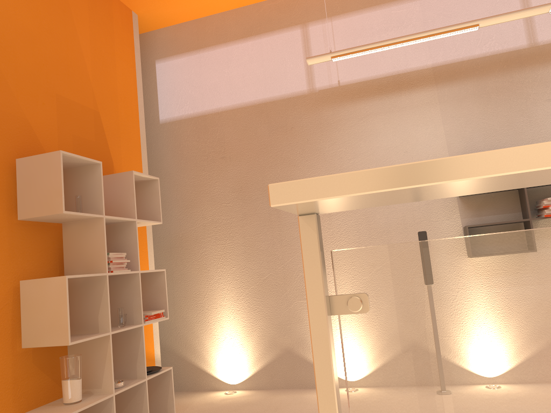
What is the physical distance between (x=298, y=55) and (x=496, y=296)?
4.36 metres

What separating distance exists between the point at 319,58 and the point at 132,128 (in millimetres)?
1890

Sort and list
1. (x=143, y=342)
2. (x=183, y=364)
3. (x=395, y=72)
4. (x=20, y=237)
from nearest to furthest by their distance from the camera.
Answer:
(x=20, y=237)
(x=143, y=342)
(x=395, y=72)
(x=183, y=364)

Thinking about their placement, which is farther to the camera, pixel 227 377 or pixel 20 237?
pixel 227 377

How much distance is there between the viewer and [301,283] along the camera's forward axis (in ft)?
14.8

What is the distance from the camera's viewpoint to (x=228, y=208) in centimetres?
481

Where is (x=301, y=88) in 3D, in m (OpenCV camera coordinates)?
(0.25, -1.16, 4.70)

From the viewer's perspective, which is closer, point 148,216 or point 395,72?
point 148,216

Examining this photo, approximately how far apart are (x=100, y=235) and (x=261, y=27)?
2.79 meters

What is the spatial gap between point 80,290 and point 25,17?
1985mm

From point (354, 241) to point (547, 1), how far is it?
2.66 meters

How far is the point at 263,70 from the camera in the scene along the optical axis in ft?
15.8

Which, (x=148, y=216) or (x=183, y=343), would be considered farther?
(x=183, y=343)

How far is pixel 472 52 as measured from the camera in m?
4.25

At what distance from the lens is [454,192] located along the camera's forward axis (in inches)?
25.8

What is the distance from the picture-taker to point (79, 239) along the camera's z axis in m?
3.36

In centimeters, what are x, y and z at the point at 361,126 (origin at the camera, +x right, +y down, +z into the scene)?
(81, -75, 448)

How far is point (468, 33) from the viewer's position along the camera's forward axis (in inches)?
168

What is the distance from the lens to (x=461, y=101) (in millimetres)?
4240

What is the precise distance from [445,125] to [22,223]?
3.48m

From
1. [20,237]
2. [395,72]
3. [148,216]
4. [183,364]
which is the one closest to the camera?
[20,237]

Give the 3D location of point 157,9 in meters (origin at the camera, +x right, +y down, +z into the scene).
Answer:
(-1.20, -2.01, 4.86)

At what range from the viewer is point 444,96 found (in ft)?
14.1
